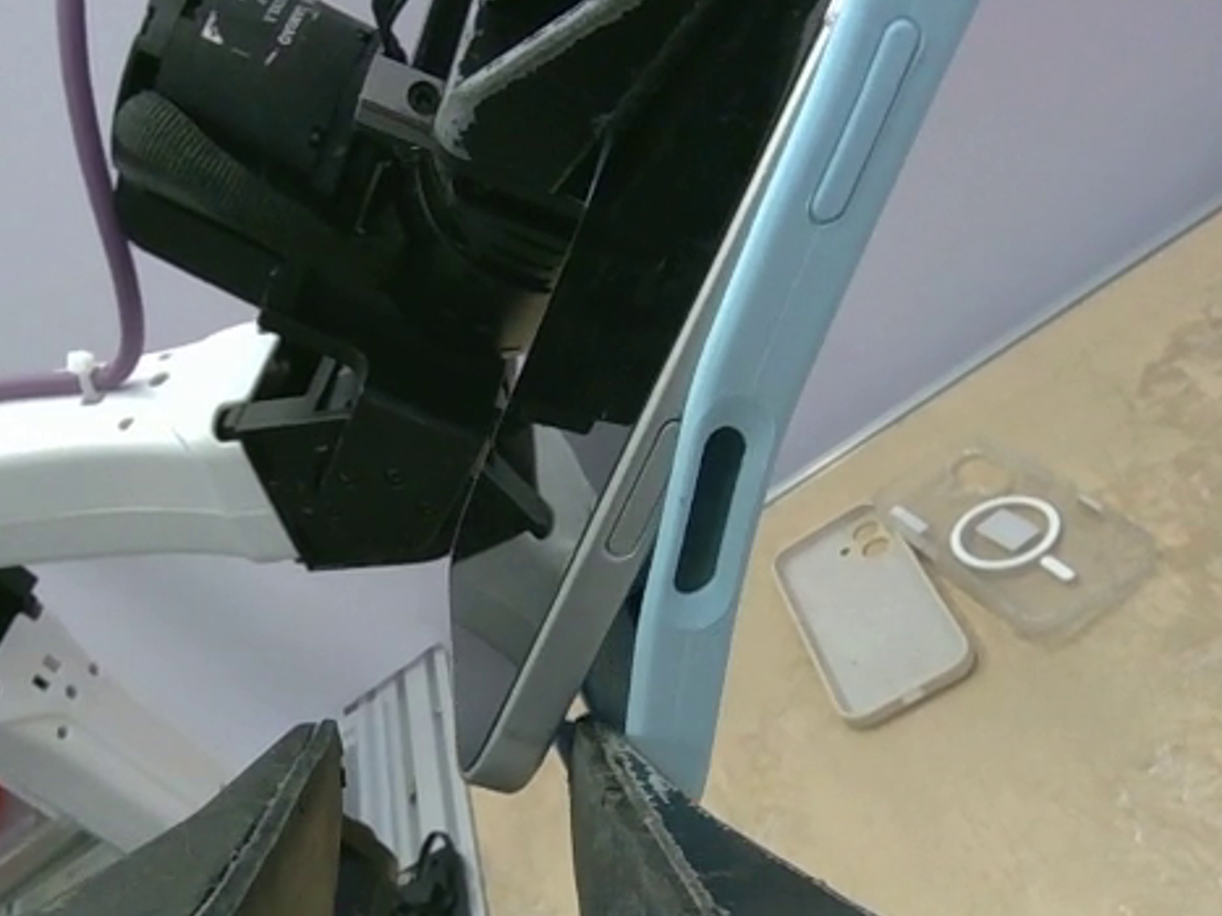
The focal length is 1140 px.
Q1. Compared to 2.1 inches, is the phone case at (x=883, y=629) wider?
a) Yes b) No
A1. a)

Q2. How far from the camera would you say the phone case at (x=883, y=629) is?
a) 13 inches b) 25 inches
A2. b)

